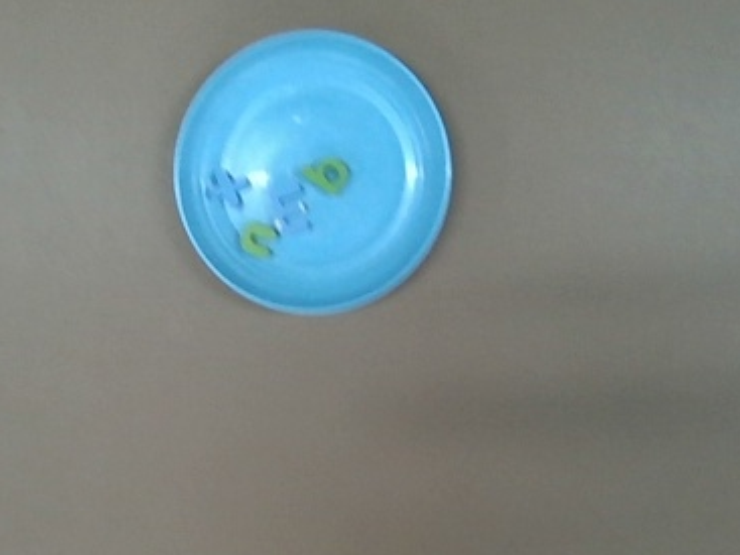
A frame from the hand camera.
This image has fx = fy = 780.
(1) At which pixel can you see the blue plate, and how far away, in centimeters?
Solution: (x=390, y=249), 58.1 centimeters
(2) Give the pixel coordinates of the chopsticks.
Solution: I can't see the chopsticks here.
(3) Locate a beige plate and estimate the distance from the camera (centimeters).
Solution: This photo doesn't show any beige plate.
